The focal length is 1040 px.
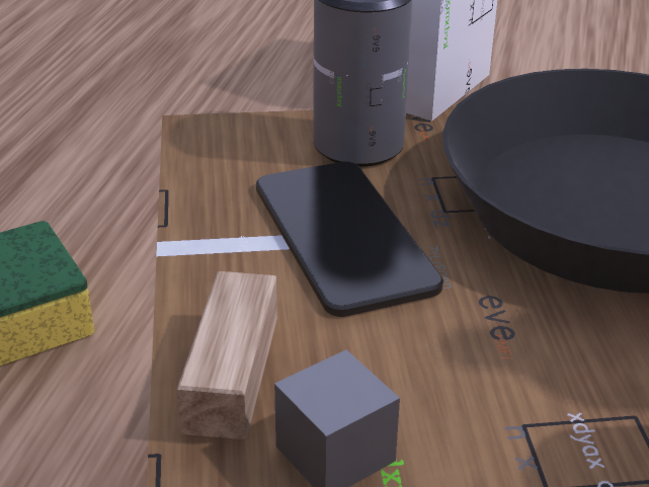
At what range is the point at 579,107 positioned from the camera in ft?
2.515

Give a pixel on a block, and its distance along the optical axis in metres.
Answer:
[336, 422], 0.468 metres

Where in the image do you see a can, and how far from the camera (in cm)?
(360,71), 68.7 cm

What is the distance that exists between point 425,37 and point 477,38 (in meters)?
0.072

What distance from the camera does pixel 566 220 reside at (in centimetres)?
67.3

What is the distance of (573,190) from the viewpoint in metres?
0.703

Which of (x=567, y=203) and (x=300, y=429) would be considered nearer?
(x=300, y=429)

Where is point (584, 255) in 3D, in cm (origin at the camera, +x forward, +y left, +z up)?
(59.2, -15.0, -0.7)

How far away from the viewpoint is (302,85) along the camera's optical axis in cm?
83.8

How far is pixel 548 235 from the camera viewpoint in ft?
1.940

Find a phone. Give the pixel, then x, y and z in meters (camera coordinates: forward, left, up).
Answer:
(347, 239), at (0.646, -0.015, 0.003)

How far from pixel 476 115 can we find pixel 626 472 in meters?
0.306

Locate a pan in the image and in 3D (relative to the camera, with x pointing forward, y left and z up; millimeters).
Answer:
(633,174), at (722, -217, 48)

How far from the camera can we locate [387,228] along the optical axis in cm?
65.6

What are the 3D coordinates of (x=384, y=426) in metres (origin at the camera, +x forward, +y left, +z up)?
(0.485, -0.028, -0.086)

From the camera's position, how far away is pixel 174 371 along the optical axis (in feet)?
1.830

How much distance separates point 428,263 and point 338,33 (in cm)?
16.6

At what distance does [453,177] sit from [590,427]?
0.812ft

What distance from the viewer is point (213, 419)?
509 mm
